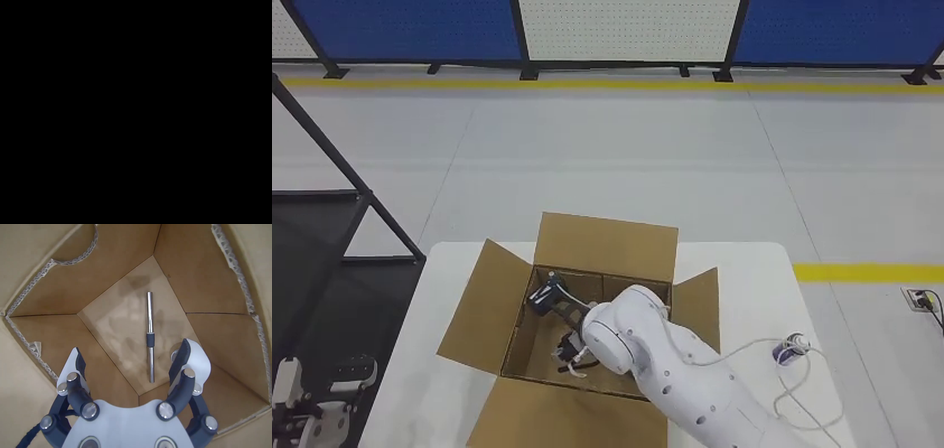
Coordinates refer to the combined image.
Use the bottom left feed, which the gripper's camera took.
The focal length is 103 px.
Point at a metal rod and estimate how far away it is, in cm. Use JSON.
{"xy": [150, 312], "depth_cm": 23.2}
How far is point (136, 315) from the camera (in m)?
0.25
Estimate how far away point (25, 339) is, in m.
0.11
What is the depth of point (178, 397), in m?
0.06
